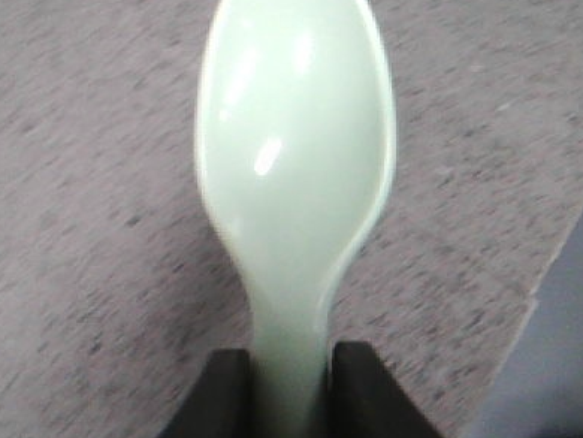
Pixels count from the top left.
Prompt: which of the surface at <218, 434> and the surface at <573, 60> does the camera see from farther away
Response: The surface at <573, 60>

Prompt: At what distance from the camera does the surface at <117, 175> appear (centimetres)?
Response: 29.8 centimetres

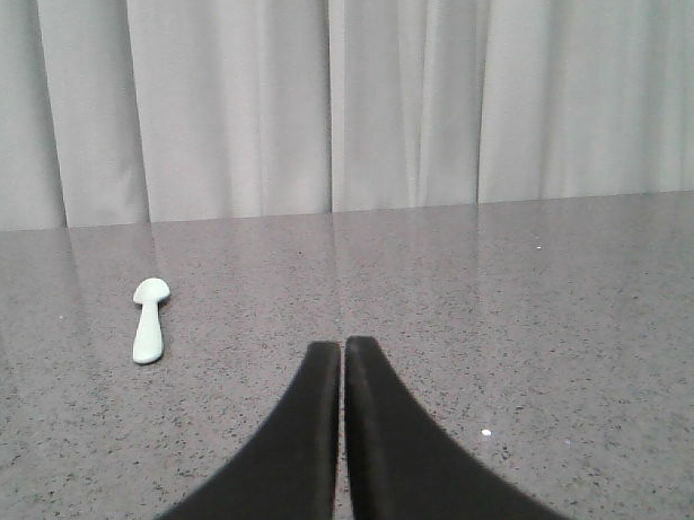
Prompt: which of the surface at <129, 225> and the surface at <309, 373> does the camera see from farther away
Response: The surface at <129, 225>

Prompt: At what distance from the camera does the surface at <389, 91> appear (centimetres)?
Response: 82.5 centimetres

